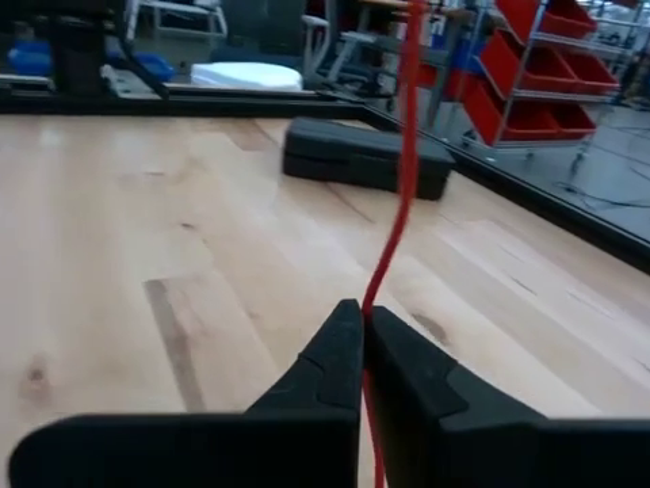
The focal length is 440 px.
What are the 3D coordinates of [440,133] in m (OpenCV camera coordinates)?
(0.896, -0.855, 3.400)

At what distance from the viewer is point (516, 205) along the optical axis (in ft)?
1.440

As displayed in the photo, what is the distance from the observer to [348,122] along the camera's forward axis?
24.77 inches

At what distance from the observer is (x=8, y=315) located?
0.201m

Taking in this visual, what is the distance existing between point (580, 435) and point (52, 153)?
0.430m

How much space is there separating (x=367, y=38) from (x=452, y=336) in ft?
11.378

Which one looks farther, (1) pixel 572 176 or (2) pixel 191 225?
(1) pixel 572 176

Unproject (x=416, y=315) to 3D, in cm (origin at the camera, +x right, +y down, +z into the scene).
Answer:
(5.2, 4.1, 25.2)

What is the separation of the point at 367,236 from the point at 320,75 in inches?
129.14

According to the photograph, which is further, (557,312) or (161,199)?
(161,199)

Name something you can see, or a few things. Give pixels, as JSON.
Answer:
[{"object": "red cord", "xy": [409, 149]}]

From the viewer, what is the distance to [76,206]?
0.981ft

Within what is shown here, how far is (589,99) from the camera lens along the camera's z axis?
3.150 m

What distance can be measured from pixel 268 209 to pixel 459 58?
3.239 meters

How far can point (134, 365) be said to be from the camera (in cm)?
18.7

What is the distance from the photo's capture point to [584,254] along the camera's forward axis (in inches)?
14.31

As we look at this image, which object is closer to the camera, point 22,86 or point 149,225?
point 149,225

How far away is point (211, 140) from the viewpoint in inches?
18.42
